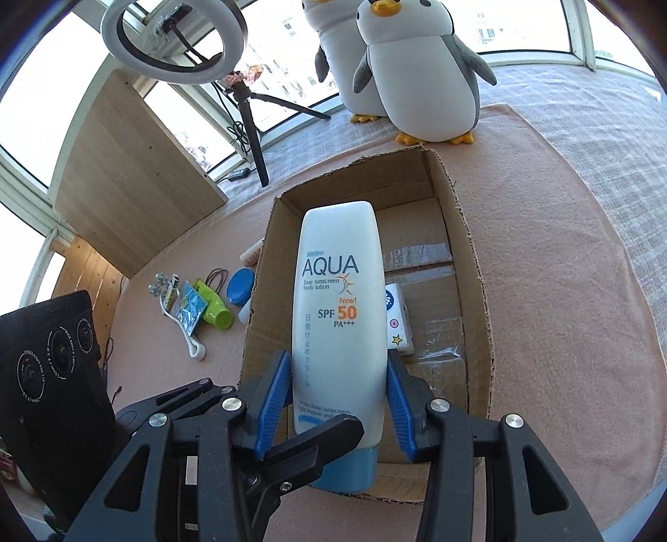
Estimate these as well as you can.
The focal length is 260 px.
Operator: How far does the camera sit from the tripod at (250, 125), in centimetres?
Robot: 35.7
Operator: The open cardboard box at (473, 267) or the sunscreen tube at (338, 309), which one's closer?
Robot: sunscreen tube
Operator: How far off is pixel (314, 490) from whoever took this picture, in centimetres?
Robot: 17.8
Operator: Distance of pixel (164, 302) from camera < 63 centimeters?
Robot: yes
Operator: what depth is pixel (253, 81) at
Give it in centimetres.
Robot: 31.4
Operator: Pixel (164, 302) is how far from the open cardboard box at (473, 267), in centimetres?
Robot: 49.5
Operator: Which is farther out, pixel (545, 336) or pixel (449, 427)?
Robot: pixel (545, 336)
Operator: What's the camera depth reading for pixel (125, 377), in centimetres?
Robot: 44.5
